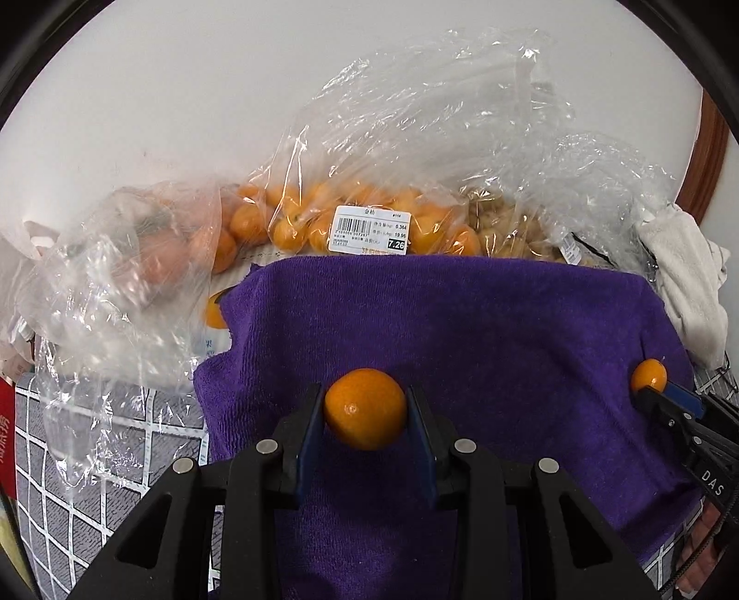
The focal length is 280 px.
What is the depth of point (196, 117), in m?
0.19
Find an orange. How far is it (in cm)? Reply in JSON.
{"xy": [365, 409], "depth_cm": 10.0}
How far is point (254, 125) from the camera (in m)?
0.20
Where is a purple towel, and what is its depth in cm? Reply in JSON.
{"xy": [527, 353], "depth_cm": 16.0}
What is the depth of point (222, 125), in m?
0.20
